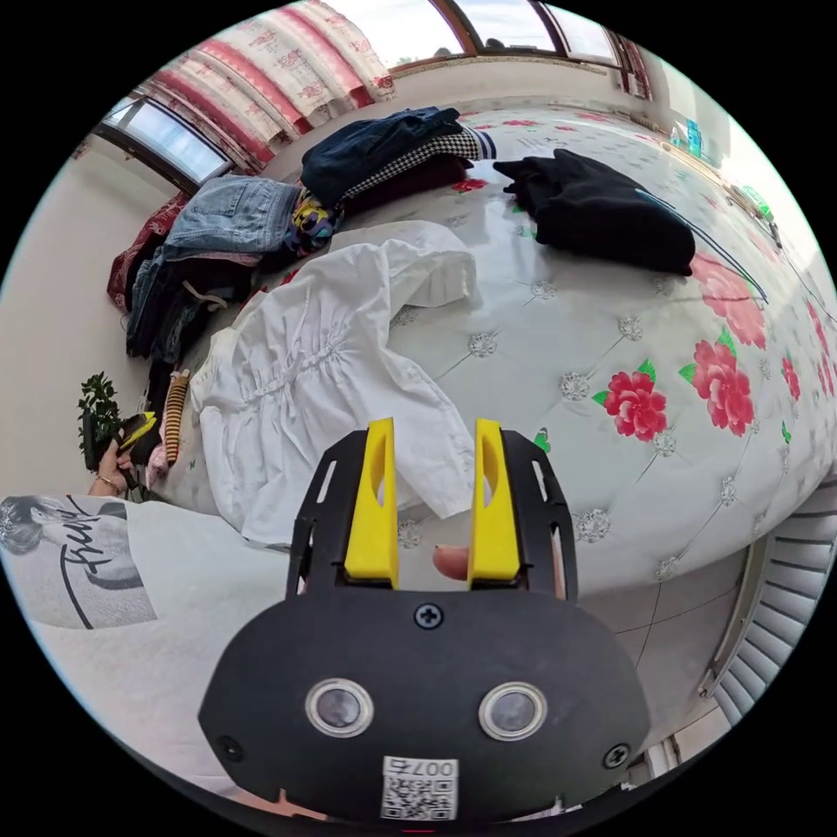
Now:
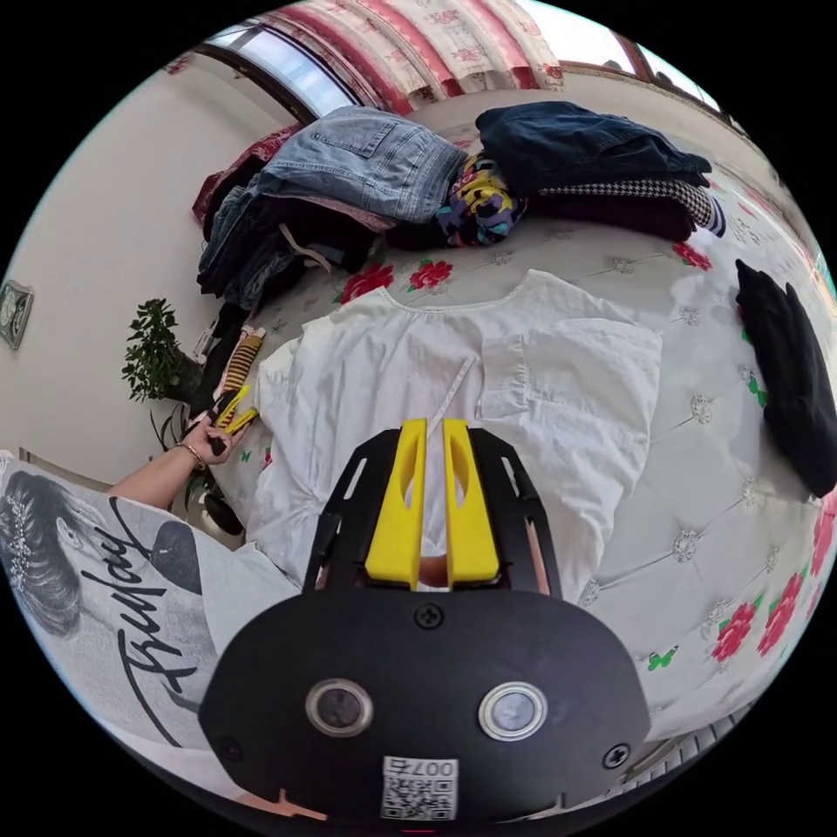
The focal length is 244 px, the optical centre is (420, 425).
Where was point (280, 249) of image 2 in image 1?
[187, 303]
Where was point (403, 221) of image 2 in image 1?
[264, 252]
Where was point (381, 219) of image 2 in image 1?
[250, 256]
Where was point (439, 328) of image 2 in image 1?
[294, 309]
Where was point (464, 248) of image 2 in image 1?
[308, 256]
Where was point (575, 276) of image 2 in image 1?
[373, 241]
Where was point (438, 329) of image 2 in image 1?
[294, 310]
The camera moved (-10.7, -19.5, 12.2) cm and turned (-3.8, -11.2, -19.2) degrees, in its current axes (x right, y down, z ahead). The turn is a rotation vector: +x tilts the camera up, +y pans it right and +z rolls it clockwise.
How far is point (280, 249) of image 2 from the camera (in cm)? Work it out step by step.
Same point in image 1: (187, 303)
Lens distortion: too large to triangulate
Depth by eye ≈ 54.7 cm
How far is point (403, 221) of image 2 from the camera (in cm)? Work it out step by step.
Same point in image 1: (264, 252)
Lens distortion: too large to triangulate
Depth by eye ≈ 38.4 cm
